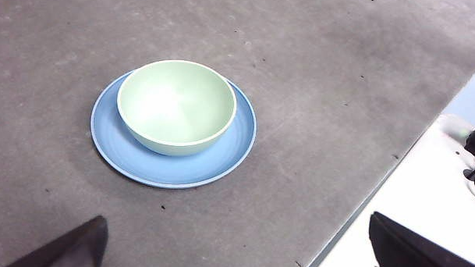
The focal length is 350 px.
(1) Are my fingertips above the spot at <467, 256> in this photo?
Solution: Yes.
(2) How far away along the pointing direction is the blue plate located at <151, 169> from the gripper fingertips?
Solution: About 269 mm.
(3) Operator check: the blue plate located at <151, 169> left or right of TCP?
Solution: Left, no doubt.
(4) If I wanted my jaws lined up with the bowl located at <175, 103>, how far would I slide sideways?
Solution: 86 mm to the left, more or less.
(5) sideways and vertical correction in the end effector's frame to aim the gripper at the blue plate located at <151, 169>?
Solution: Shift 104 mm to the left and 106 mm down.
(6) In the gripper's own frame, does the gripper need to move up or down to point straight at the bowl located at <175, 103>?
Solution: In the gripper frame, the vertical direction toward the bowl located at <175, 103> is down.
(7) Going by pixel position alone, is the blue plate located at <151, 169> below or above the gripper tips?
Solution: The blue plate located at <151, 169> appears above the gripper tips in the image.
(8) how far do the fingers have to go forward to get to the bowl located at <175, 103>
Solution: The bowl located at <175, 103>: 348 mm.
